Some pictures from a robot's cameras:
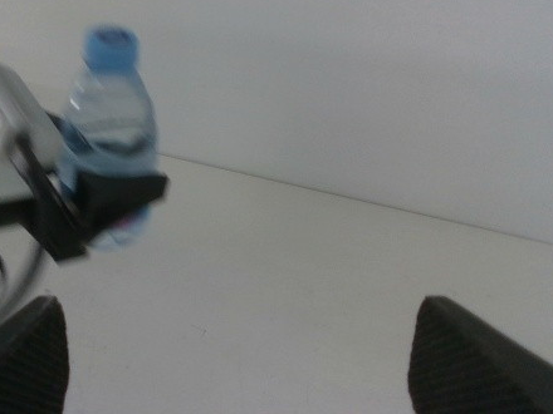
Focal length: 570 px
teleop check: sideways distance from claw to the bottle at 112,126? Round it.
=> Best guess: 6 cm left.
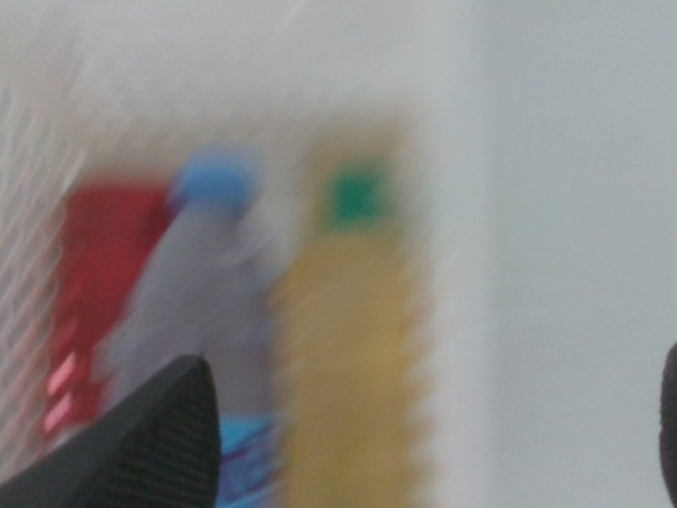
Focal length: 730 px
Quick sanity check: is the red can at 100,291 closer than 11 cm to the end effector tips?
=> No
